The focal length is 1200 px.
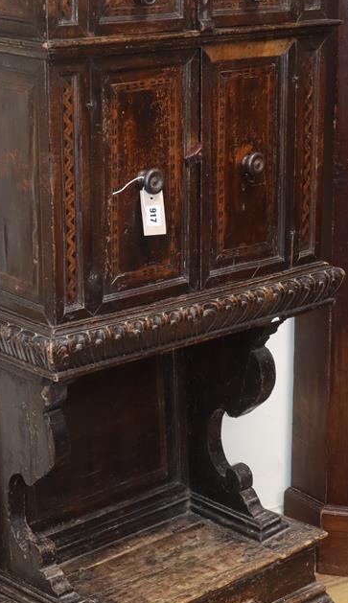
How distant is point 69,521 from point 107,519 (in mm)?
113

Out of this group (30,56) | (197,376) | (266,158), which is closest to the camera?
(30,56)

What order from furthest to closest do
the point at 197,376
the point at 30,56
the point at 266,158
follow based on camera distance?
the point at 197,376 → the point at 266,158 → the point at 30,56

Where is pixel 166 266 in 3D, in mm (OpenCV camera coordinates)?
(-15, -67, 2319)

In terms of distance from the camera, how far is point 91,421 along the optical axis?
2.70 m

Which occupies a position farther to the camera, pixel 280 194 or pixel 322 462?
pixel 322 462

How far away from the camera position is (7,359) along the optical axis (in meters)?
2.29

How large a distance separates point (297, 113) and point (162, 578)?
106 centimetres

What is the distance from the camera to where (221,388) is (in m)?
2.83

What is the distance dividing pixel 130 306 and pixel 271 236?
389 mm

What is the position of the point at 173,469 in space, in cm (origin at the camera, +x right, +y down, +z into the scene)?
(0, 42, 296)

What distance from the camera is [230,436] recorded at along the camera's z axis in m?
3.21

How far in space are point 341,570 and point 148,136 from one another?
57.9 inches

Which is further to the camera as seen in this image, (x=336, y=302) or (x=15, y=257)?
(x=336, y=302)

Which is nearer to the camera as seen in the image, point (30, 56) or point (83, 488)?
point (30, 56)

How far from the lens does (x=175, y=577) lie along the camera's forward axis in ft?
8.73

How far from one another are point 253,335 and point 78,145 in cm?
77

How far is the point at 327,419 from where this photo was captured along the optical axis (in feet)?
10.1

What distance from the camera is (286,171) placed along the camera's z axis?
2.47 m

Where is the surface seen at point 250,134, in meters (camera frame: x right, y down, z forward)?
(0.15, -0.33, 2.39)

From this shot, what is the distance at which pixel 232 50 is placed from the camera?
7.59 feet

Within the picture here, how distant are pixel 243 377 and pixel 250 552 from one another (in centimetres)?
41

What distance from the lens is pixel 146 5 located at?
215 cm
